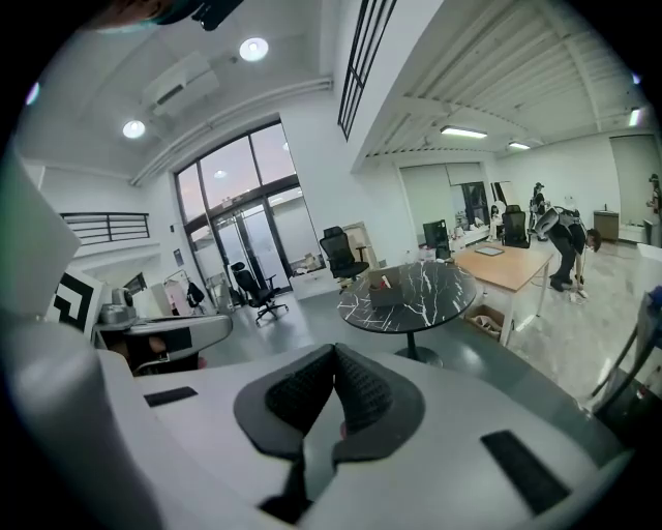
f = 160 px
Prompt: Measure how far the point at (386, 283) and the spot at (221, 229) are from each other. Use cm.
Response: 456 centimeters

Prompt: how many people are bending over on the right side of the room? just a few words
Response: just one person

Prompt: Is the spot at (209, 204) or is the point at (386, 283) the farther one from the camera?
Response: the spot at (209, 204)

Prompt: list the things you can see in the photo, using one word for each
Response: table, desk, chairs, person, windows, lights, railing, gripper

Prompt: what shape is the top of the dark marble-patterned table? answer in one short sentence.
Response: the tabletop is round.

